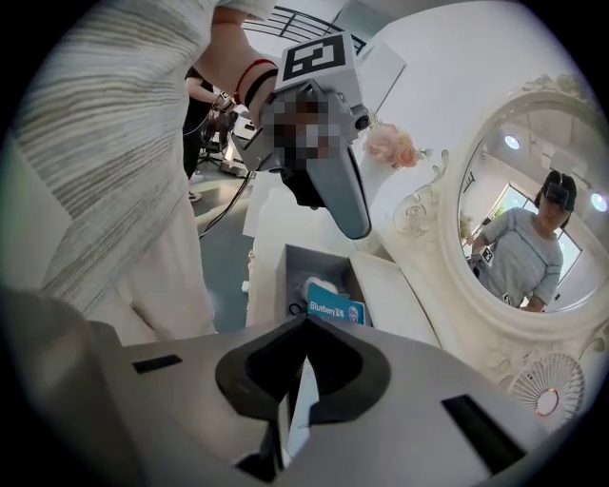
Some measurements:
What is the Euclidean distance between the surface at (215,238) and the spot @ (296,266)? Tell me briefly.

roughly 1.22 m

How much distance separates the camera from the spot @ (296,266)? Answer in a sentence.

The camera is 0.24 m from the spot @ (296,266).

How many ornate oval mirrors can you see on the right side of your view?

There is one ornate oval mirror.

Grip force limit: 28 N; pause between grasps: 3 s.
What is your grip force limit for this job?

Your grip force limit is 28 N.

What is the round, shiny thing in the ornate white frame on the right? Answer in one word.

Mirror

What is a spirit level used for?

A spirit level is used to check whether a surface is perfectly horizontal or vertical.

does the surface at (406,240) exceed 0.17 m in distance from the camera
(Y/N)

Y

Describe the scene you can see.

A person in a striped top stands beside a white dressing table, with a handheld gripper carrying a black-and-white marker on top. An open container on the table holds a blue packet, and pink flowers stand nearby. An ornate mirror on the right reflects a person wearing a headset.

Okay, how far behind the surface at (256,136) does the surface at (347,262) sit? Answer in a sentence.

I'd say 0.12 m.

